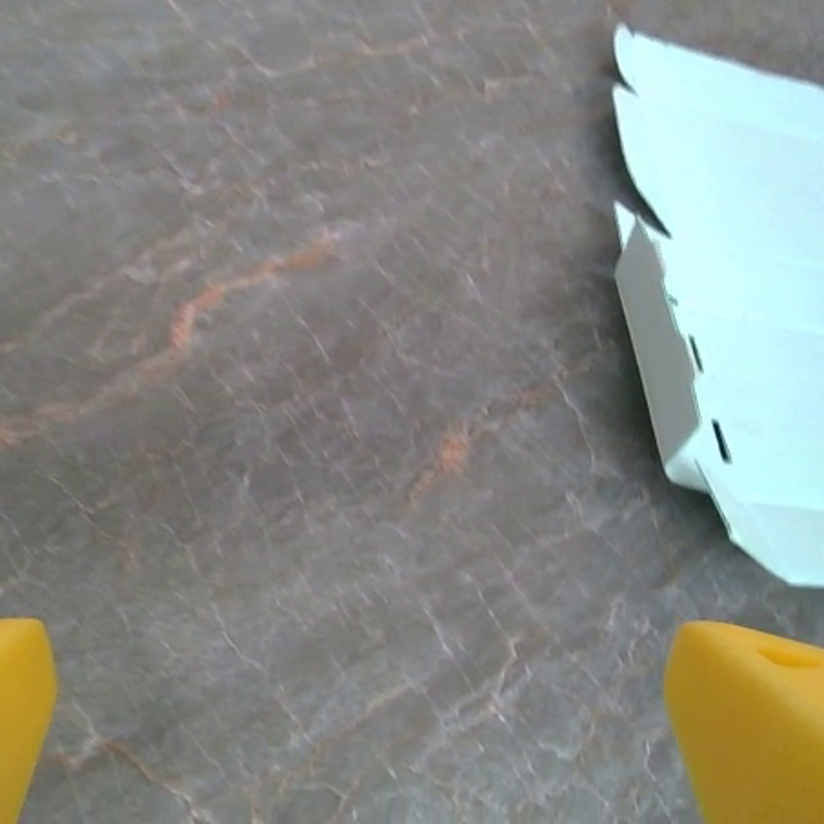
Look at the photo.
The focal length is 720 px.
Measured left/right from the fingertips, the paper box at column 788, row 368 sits 20.7 cm to the right.
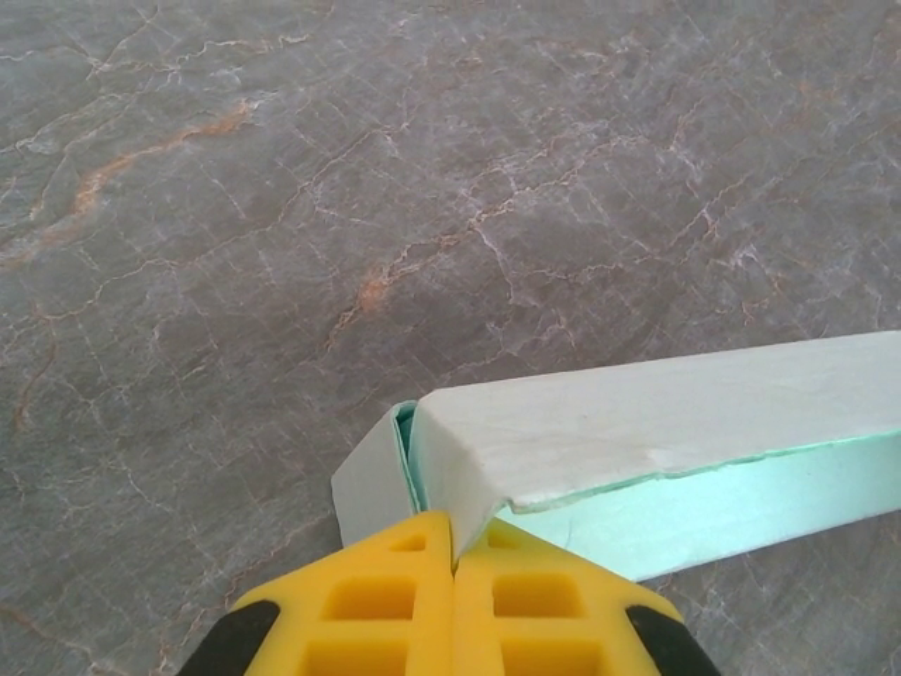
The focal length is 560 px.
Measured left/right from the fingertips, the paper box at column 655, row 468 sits 3.0 cm to the right.
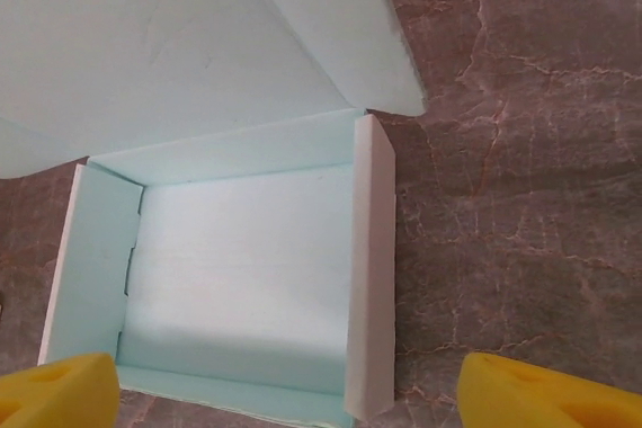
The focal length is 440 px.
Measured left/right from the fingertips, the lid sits 6.4 cm to the left.
